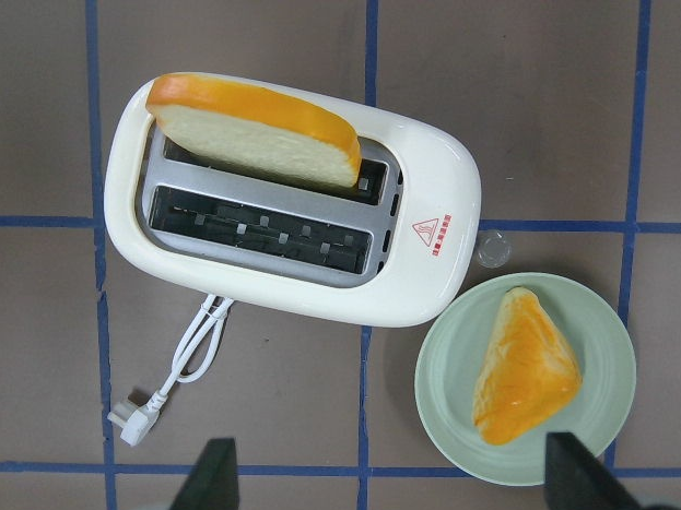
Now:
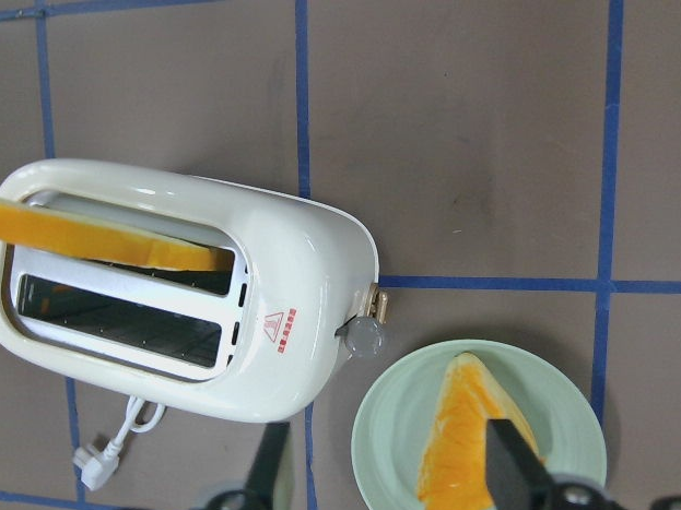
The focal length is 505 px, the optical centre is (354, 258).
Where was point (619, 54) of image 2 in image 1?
[648, 29]
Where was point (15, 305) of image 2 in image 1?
[147, 217]
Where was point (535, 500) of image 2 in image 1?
on the gripper
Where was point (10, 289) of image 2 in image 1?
[142, 202]
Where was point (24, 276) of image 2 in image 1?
[157, 189]
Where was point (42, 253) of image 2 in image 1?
[181, 165]
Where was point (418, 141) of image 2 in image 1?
[478, 95]
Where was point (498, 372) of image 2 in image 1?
[543, 305]
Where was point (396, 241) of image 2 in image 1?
hidden
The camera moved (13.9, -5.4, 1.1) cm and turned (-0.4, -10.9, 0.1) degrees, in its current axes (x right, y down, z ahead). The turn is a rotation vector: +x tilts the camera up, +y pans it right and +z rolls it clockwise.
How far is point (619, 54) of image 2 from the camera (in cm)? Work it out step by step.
Same point in image 1: (648, 29)
Lens distortion: small
With the camera's turn undone = (648, 29) rotated by (0.4, 10.9, -0.1) degrees = (796, -10)
Shift in x = 796 − 619 = 177 px
Pixels from centre = 796 − 354 = 442 px
Depth = (focal length × move right − pixels from centre × move ahead) ÷ shift = (505 × 13.9 − 442 × 1.1) ÷ 177 = (7019.5 − 486.2) ÷ 177 = 6533.3 ÷ 177 = 36.9 cm
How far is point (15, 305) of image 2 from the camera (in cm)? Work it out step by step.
Same point in image 1: (147, 217)
Lens distortion: small
With the camera's turn undone = (147, 217) rotated by (0.4, 10.9, -0.1) degrees = (252, 216)
Shift in x = 252 − 15 = 237 px
Pixels from centre = 252 − 354 = -102 px
Depth = (focal length × move right − pixels from centre × move ahead) ÷ shift = (505 × 13.9 − (-102) × 1.1) ÷ 237 = (7019.5 − (-112.2)) ÷ 237 = 7131.7 ÷ 237 = 30.1 cm
